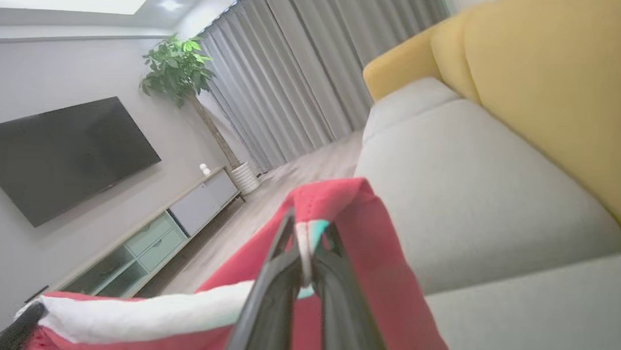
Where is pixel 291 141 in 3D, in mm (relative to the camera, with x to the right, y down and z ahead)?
(-272, -476, 4067)

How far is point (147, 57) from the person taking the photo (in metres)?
3.273

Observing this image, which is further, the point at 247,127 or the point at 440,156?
the point at 247,127

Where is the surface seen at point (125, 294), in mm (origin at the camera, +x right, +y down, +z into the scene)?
(-1291, 831, 1895)

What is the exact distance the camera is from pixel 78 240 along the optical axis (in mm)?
1992

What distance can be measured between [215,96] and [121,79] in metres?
1.371

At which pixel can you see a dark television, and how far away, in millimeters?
(56,155), 2054 millimeters

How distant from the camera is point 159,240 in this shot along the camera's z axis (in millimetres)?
2232

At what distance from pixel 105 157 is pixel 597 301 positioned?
9.605ft

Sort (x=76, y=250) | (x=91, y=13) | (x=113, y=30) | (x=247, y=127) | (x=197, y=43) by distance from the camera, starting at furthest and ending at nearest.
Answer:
1. (x=247, y=127)
2. (x=197, y=43)
3. (x=113, y=30)
4. (x=91, y=13)
5. (x=76, y=250)

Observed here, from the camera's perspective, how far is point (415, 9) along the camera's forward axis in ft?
10.294

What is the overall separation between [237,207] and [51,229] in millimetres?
1719

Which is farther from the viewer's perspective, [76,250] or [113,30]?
[113,30]

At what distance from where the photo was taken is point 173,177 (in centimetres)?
295.2

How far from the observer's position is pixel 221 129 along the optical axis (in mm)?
3911

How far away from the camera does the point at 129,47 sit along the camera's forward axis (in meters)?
3.152

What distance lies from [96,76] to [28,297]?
2.014 m

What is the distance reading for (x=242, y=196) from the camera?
348.6 centimetres
